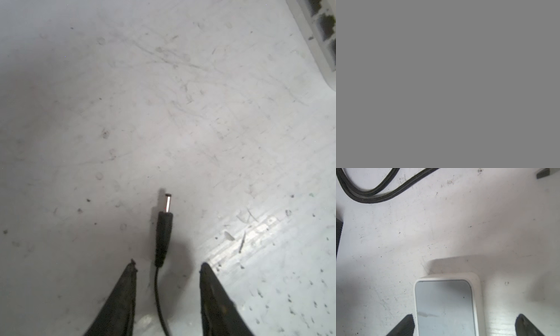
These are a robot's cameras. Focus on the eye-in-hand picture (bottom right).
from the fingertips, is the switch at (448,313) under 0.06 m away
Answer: Yes
